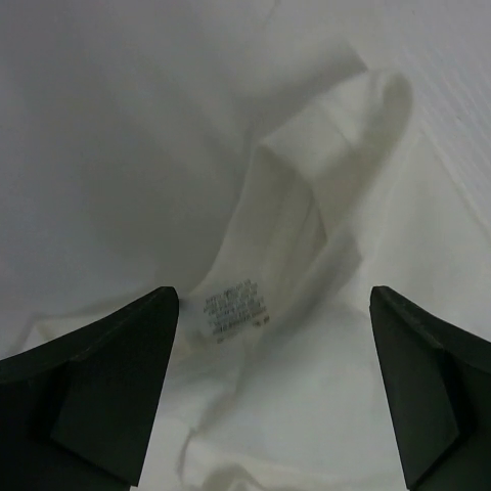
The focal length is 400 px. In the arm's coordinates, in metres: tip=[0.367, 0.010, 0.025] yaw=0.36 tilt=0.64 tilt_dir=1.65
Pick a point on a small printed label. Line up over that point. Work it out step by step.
Small printed label: at (229, 308)
Spot straight below the gripper: (265, 278)
Gap right in the picture ≈ -0.015 m
Gap up in the picture ≈ -0.007 m
Picture right, in the arm's axes = (cos(yaw), sin(yaw)) = (cos(0.36), sin(0.36)) = (0.936, 0.352)
Picture up, in the arm's axes = (-sin(yaw), cos(yaw)) = (-0.352, 0.936)
Move = gap right · picture right + gap up · picture up = -0.015 · (0.936, 0.352) + (-0.007) · (-0.352, 0.936) = (-0.012, -0.012) m
Goal = tip + move = (0.367, 0.010) + (-0.012, -0.012) = (0.355, -0.002) m
Distance to move = √((-0.012)² + (-0.012)²) = 0.017 m
Lined up already (within 0.02 m)? 0.017 < 0.02, so yes
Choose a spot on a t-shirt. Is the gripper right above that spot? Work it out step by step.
T-shirt: at (307, 194)
Spot straight below the gripper: (265, 278)
Gap right in the picture ≈ 0.020 m
Gap up in the picture ≈ 0.033 m
Picture right, in the arm's axes = (cos(yaw), sin(yaw)) = (cos(0.36), sin(0.36)) = (0.936, 0.352)
Picture up, in the arm's axes = (-sin(yaw), cos(yaw)) = (-0.352, 0.936)
Move = gap right · picture right + gap up · picture up = 0.020 · (0.936, 0.352) + 0.033 · (-0.352, 0.936) = (0.007, 0.038) m
Goal = tip + move = (0.367, 0.010) + (0.007, 0.038) = (0.374, 0.048) m
Distance to move = √(0.007² + 0.038²) = 0.039 m
Lined up (within 0.02 m)? 0.039 ≥ 0.02, so no
